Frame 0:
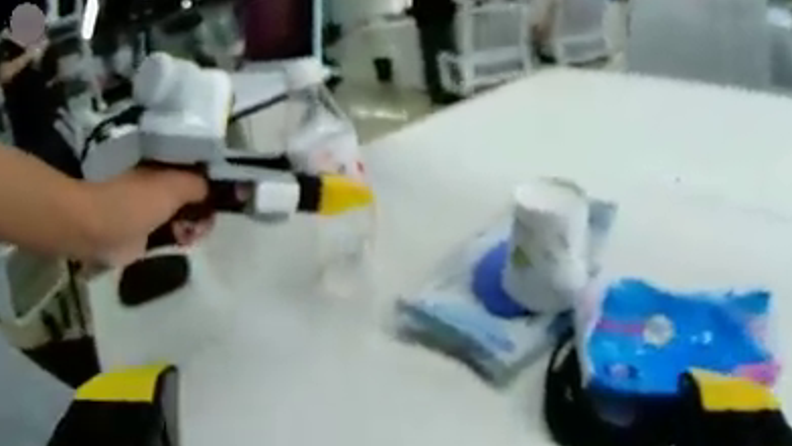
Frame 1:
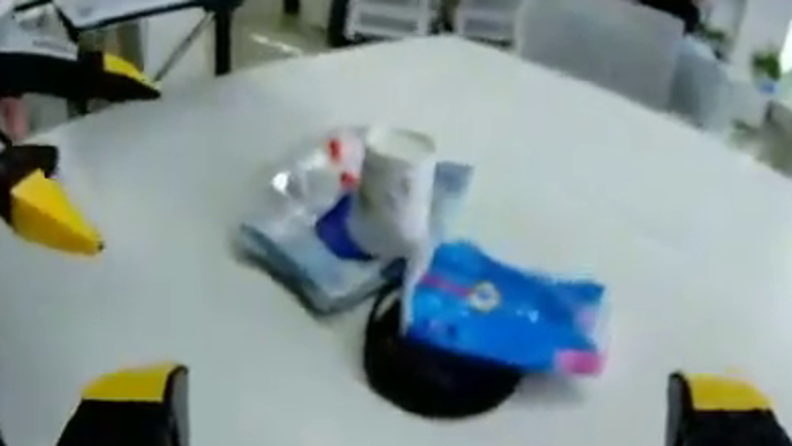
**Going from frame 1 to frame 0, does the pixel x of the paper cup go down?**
No.

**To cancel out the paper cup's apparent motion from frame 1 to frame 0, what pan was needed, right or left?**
Right.

